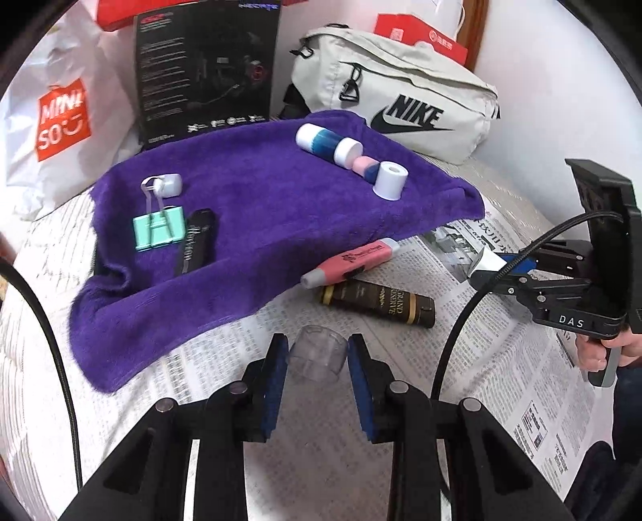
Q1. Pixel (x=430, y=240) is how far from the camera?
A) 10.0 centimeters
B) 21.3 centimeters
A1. B

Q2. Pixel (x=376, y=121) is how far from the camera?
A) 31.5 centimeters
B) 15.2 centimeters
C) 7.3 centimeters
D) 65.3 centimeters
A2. A

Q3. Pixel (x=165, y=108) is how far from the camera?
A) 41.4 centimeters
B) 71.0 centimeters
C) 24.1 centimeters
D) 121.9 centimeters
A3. C

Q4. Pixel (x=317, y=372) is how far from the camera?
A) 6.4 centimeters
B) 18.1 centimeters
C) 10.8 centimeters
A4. C

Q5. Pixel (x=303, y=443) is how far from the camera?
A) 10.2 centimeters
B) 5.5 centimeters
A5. A

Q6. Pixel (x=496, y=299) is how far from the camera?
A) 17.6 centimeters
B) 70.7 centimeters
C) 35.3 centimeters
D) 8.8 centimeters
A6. A

